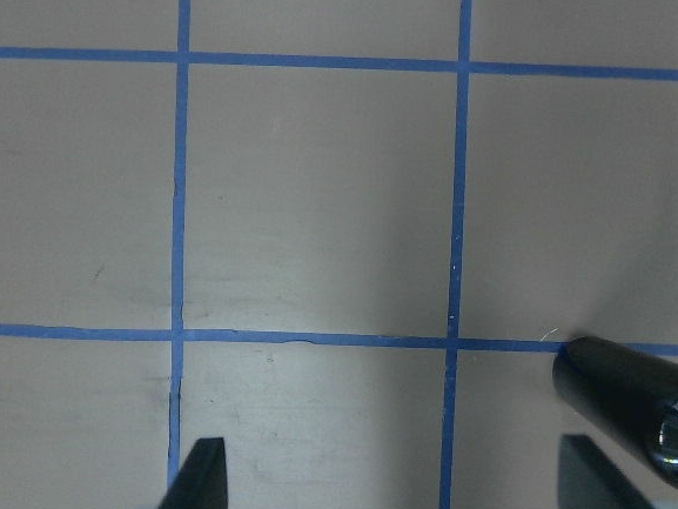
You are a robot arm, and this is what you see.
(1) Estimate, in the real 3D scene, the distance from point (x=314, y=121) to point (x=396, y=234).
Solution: 12.0 centimetres
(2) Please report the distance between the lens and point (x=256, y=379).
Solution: 47.9 centimetres
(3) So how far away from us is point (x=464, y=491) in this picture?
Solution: 48.1 centimetres
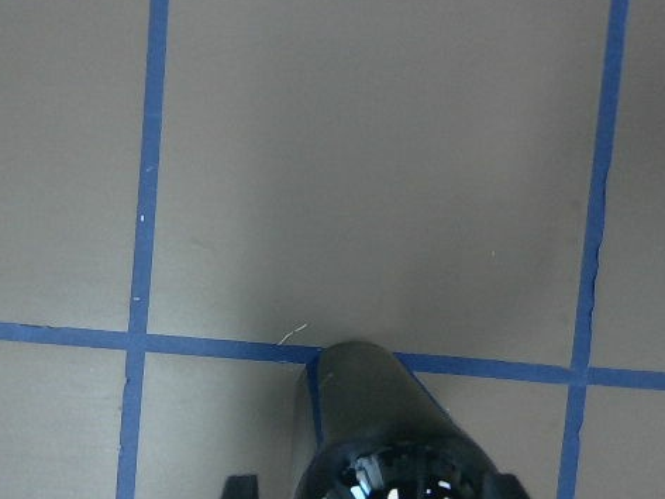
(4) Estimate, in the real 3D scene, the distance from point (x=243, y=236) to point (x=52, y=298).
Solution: 10.8 centimetres
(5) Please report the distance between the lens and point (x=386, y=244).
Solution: 35.3 centimetres
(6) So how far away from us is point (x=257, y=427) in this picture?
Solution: 35.3 centimetres
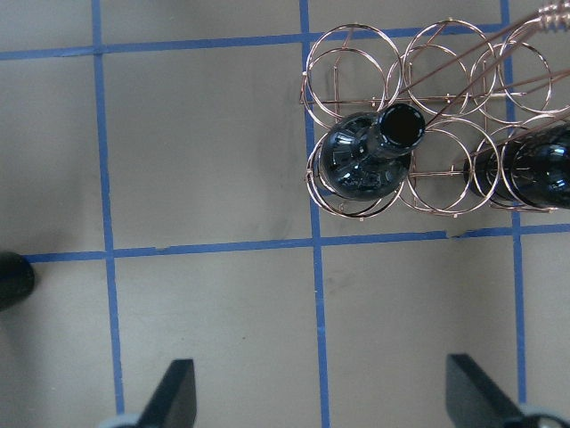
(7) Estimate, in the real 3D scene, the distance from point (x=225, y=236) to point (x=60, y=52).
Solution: 28.9 centimetres
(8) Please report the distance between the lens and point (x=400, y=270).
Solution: 48.5 centimetres
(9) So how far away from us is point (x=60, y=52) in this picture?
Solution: 47.7 centimetres
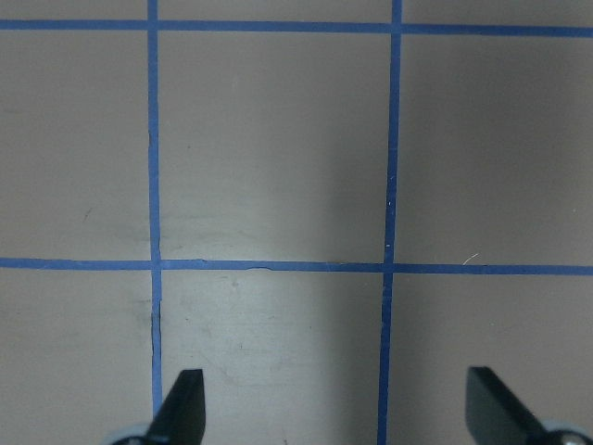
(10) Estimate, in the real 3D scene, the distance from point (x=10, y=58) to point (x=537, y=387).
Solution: 64.1 centimetres
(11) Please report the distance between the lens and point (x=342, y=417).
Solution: 45.9 centimetres
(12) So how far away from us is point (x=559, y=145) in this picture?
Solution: 43.1 centimetres
